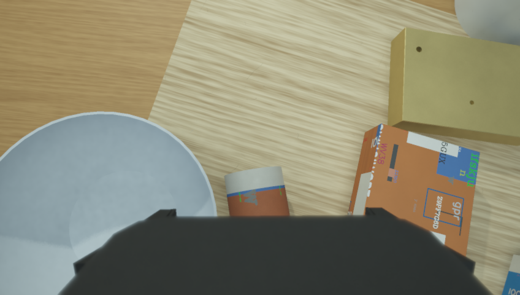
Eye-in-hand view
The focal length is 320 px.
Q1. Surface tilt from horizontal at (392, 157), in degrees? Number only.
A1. 0

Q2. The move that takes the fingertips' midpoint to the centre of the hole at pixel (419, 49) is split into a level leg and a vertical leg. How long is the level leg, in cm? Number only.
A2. 21

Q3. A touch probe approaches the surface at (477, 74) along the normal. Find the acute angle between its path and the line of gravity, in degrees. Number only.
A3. 0

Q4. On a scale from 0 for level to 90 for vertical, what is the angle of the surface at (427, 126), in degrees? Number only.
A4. 88

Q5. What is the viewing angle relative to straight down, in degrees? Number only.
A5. 11

